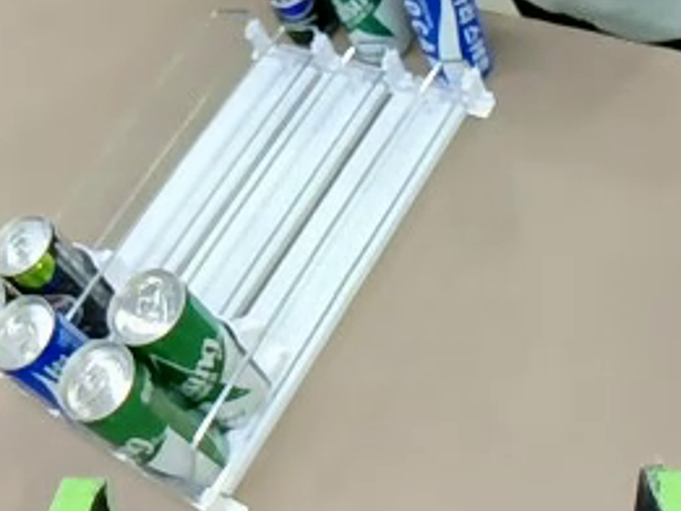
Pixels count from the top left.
Give the depth of the green can at x=163, y=321 relative to the camera. (Unit: mm) Answer in JSON. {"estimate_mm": 534}
100 mm wide hole, the green can at x=163, y=321 pass or not
Answer in JSON. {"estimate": true}
